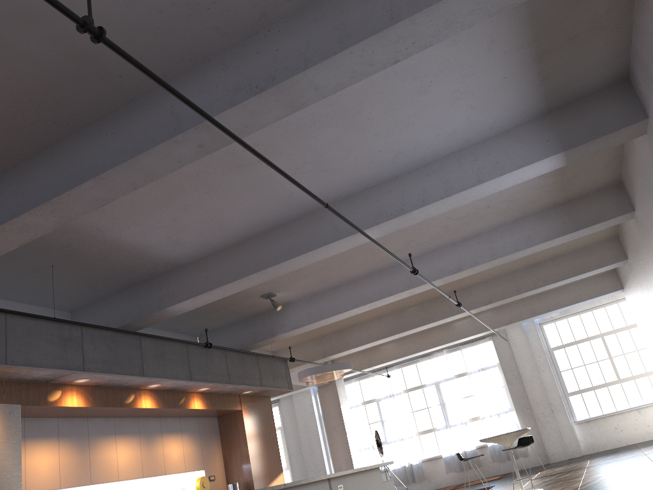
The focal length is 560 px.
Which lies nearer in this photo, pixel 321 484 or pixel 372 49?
pixel 372 49

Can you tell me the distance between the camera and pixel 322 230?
22.7 feet

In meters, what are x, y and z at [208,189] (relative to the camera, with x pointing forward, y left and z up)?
(6.02, 1.52, 0.72)

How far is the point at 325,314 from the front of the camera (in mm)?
9885

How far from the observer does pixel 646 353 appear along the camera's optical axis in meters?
15.5

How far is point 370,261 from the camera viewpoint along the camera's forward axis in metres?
9.16

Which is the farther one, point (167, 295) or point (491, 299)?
point (491, 299)

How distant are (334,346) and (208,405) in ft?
12.7

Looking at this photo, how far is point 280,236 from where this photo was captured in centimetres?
714

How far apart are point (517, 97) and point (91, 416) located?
692 cm

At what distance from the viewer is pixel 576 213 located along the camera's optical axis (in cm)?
861

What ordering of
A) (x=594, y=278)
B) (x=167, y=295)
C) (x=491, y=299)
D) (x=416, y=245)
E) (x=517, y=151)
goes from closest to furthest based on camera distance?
(x=517, y=151) < (x=167, y=295) < (x=416, y=245) < (x=491, y=299) < (x=594, y=278)

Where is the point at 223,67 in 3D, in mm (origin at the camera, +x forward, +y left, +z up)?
(4227, 952, 1417)

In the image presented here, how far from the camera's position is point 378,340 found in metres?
12.4

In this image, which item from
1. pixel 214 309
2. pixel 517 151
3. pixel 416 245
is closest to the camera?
pixel 517 151

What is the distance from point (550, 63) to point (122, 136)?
153 inches

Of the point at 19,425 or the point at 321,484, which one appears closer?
the point at 19,425

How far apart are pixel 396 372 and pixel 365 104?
13785mm

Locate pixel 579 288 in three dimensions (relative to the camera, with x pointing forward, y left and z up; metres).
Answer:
(13.74, -5.58, -0.76)

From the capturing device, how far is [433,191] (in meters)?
6.45

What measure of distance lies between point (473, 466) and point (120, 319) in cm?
1175

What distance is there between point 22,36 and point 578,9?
4.23 metres

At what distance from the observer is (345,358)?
15.7 m
